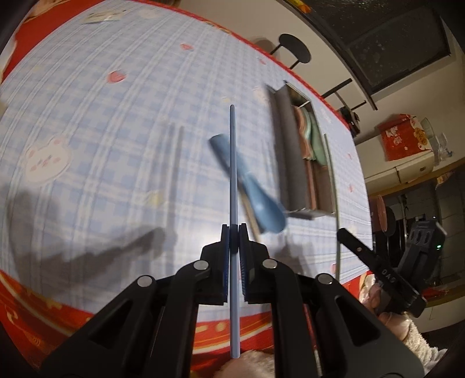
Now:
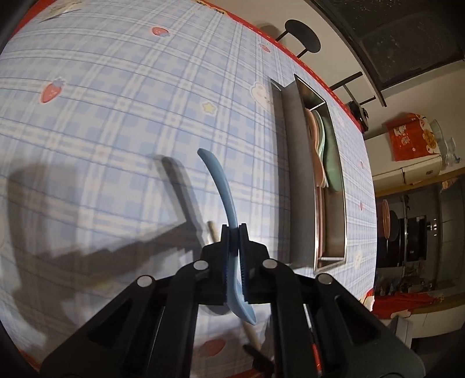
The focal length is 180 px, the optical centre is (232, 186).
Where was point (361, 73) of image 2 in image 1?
[351, 80]
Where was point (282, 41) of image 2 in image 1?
[276, 54]
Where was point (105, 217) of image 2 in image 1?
[164, 154]
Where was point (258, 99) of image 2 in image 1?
[258, 98]
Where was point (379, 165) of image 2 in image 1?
[374, 166]
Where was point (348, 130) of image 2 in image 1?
[335, 126]
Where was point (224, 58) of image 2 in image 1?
[233, 69]
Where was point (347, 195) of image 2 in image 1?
[336, 176]
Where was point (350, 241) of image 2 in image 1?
[342, 213]
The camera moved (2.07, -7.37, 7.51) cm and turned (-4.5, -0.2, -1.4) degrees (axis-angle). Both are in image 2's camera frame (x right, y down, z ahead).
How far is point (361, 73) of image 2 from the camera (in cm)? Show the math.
Same point in image 1: (351, 80)
Lens distortion: too large to triangulate
Depth by eye ≈ 92.2 cm
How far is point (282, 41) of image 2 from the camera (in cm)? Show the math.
Same point in image 1: (276, 54)
Lens distortion: too large to triangulate
Depth by eye ≈ 84.7 cm
